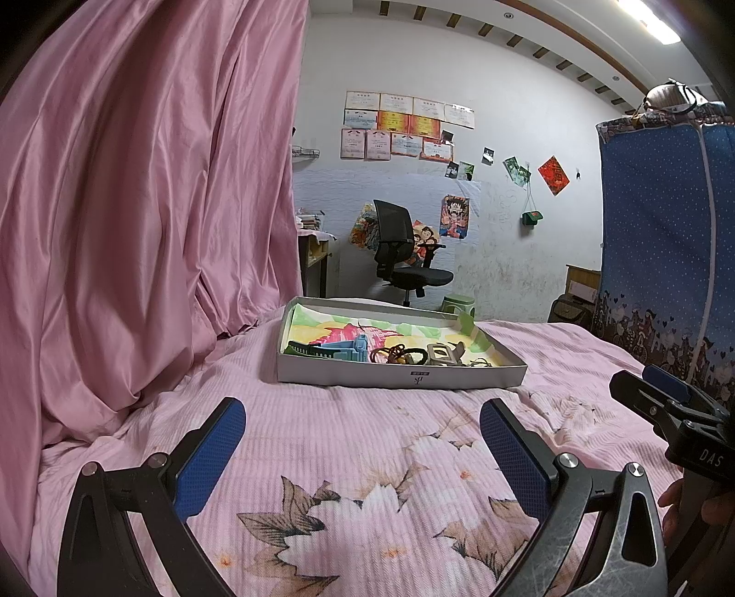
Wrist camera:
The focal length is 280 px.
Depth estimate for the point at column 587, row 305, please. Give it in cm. 129.6
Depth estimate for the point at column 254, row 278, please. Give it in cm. 97.1
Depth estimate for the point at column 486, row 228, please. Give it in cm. 219.6
